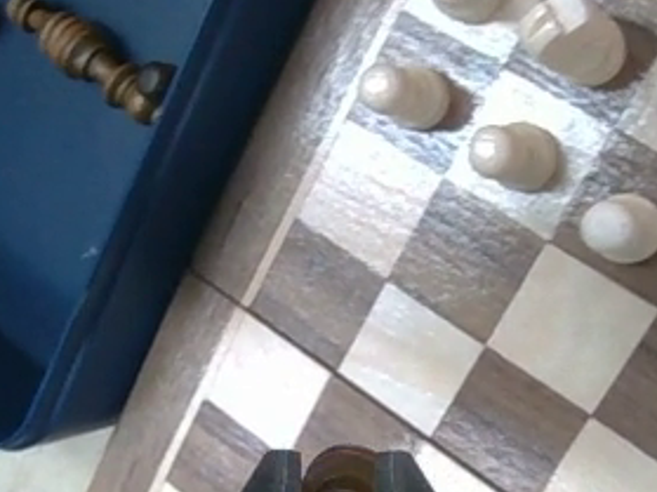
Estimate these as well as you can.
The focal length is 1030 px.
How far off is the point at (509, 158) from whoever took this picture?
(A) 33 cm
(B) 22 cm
B
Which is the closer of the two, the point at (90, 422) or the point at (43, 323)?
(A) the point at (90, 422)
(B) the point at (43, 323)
A
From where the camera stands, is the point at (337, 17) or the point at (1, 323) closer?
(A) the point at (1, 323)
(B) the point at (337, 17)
B
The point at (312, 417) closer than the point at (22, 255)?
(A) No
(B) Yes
B
